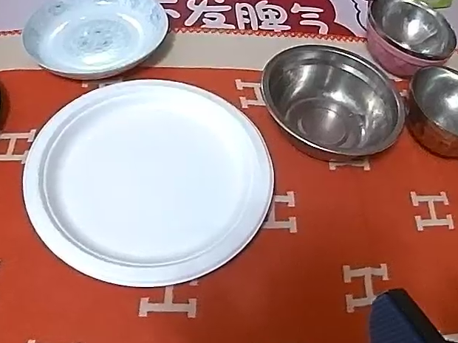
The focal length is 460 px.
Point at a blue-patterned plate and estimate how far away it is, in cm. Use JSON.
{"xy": [94, 31], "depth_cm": 55.3}
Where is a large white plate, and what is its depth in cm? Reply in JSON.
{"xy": [146, 181], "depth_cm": 42.3}
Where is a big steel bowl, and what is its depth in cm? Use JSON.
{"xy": [333, 111], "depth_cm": 48.3}
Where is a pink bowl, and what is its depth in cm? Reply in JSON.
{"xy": [411, 33], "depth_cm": 51.7}
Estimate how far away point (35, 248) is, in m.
0.384
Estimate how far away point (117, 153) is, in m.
0.441
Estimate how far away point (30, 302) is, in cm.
35.4
